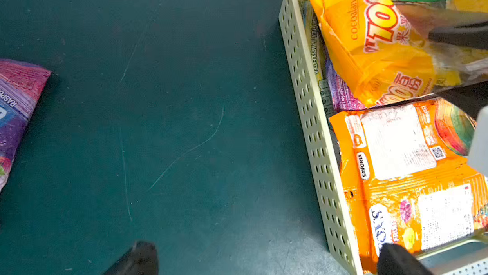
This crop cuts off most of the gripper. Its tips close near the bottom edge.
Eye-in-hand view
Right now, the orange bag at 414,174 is 19.7 cm from the gripper tips.
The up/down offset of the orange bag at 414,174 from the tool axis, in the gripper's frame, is 7.0 cm down.
